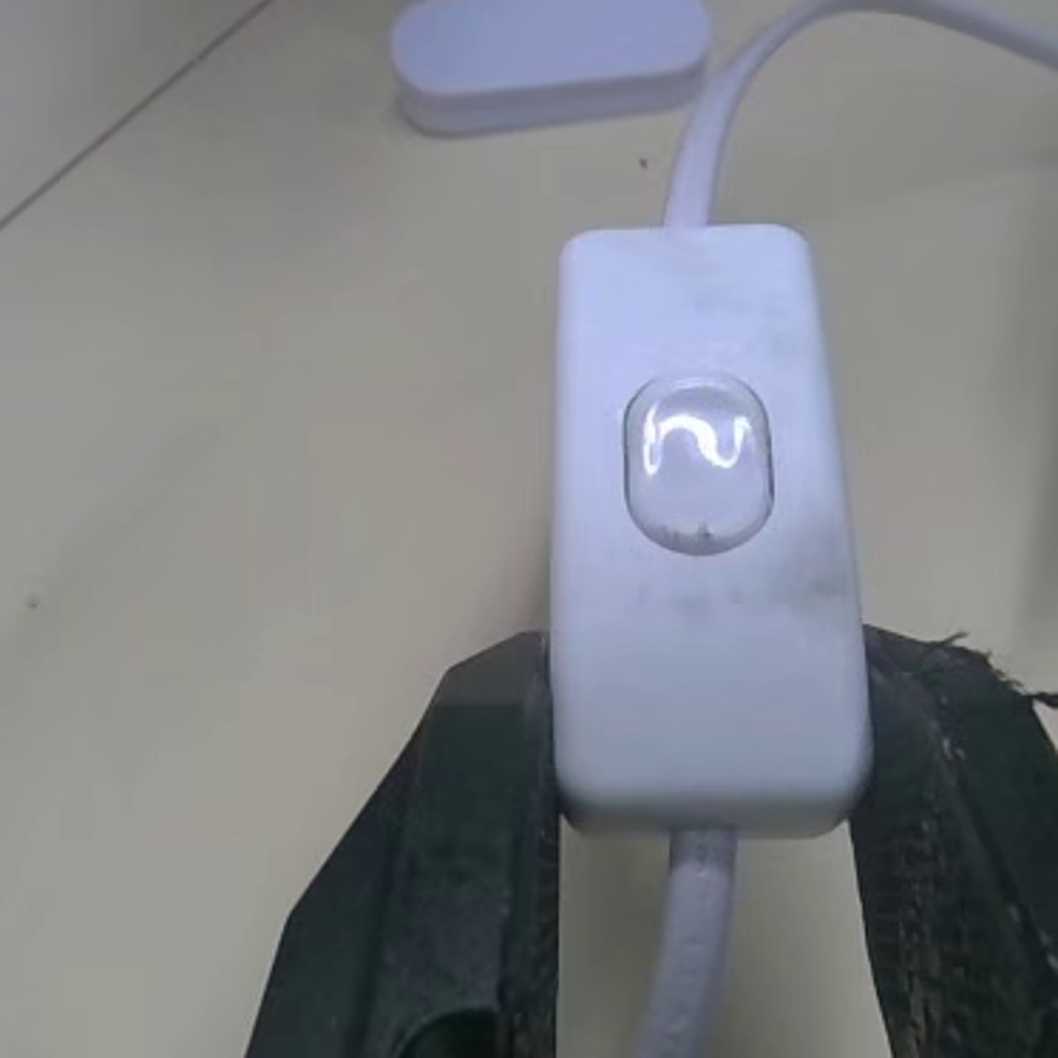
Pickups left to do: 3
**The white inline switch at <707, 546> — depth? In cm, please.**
8.5 cm.

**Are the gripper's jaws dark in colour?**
Yes, they're dark.

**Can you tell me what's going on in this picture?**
Two dark gripper jaws are holding a white inline switch with a cord running out of both ends, above a pale surface with a rounded white object on it.

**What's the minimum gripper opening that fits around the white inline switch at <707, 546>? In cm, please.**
2.3 cm.

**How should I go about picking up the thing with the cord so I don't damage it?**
Hold it gently by the sides of its hard casing and avoid tugging on the cord.

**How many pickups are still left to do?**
3 pickups

